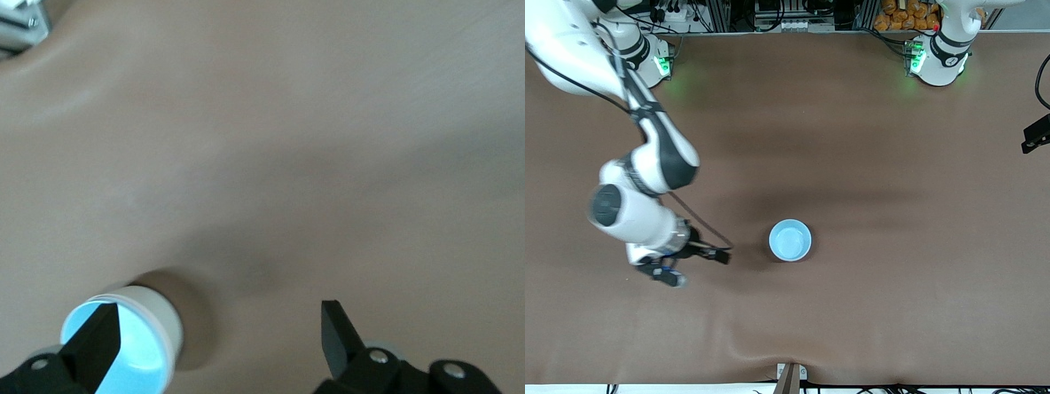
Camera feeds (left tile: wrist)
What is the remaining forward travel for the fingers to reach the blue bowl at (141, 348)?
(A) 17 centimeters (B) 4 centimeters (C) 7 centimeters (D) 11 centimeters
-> A
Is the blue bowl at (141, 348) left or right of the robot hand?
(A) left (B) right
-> A
